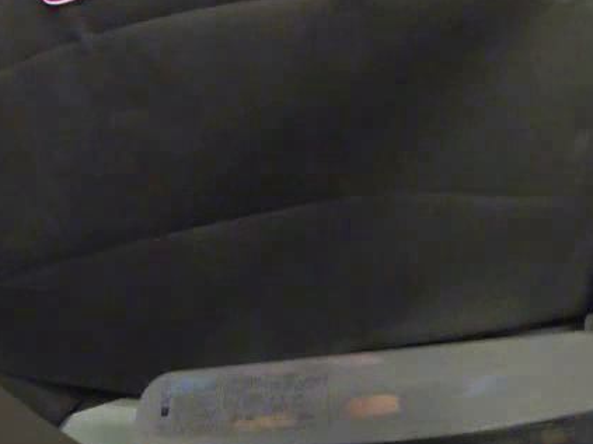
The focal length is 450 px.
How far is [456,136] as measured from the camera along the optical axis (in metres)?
0.372

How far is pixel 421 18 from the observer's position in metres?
0.310

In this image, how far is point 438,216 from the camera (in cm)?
42.2

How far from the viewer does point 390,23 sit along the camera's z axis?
313 millimetres

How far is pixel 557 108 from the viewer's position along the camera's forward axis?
1.156ft

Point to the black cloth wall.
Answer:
(283, 192)

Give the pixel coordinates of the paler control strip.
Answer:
(382, 401)

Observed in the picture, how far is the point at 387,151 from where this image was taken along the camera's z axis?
1.250 ft
